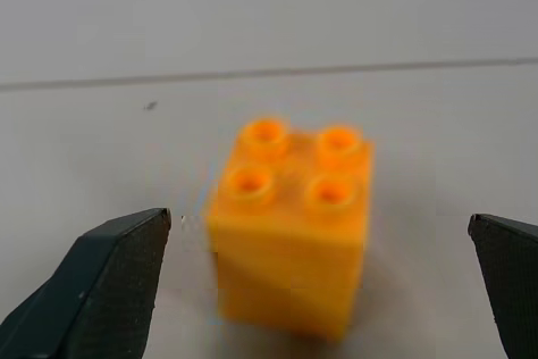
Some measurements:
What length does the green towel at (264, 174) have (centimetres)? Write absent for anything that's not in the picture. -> absent
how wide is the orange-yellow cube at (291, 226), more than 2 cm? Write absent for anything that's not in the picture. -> yep
